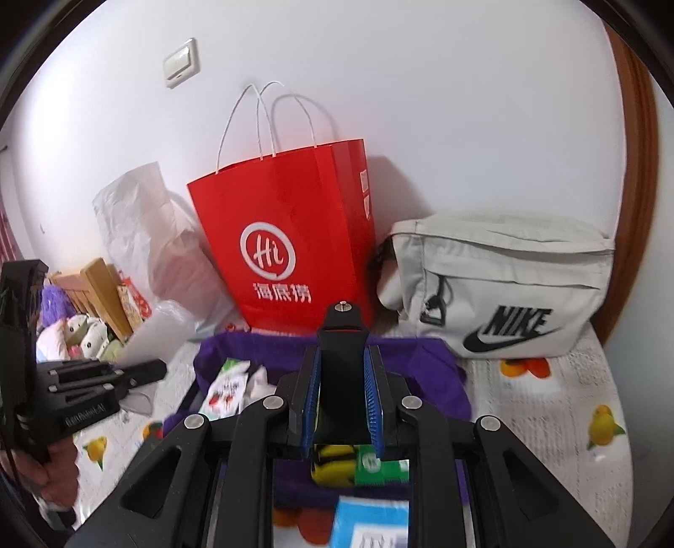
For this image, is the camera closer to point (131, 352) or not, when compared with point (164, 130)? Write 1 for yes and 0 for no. 1
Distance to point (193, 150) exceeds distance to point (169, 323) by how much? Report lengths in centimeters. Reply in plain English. By about 21.2 centimetres.
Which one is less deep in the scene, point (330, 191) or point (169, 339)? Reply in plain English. point (169, 339)
